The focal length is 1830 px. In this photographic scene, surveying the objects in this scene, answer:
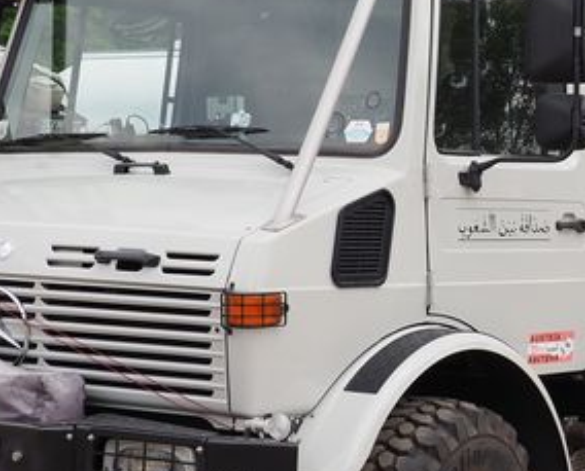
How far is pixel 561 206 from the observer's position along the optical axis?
20.6 feet

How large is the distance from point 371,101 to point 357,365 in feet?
2.92

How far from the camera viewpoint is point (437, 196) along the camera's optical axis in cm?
582

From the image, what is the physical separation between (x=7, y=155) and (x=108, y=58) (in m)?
0.51

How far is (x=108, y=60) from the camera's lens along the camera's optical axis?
6344 mm

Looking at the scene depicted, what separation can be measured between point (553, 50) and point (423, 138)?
49 cm

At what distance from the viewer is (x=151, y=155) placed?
6.08 meters

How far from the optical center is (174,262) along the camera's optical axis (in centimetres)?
523

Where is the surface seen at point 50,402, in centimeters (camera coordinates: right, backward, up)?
(-69, -526, -48)

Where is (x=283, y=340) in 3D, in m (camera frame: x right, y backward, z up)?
(-0.03, -5.20, -0.30)

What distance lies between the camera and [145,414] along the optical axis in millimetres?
5396

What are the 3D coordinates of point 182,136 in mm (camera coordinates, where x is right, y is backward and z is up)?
(-362, -6059, 325)

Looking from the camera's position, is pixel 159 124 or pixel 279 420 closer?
pixel 279 420

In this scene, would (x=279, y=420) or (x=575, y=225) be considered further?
(x=575, y=225)

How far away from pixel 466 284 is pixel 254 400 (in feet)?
3.51

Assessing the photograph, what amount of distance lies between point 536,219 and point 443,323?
607mm

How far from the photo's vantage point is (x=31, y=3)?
6.66 m

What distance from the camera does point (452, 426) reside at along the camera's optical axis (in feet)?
18.3

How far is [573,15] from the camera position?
5707 millimetres

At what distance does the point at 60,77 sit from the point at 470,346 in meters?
1.84

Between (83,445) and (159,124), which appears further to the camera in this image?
(159,124)
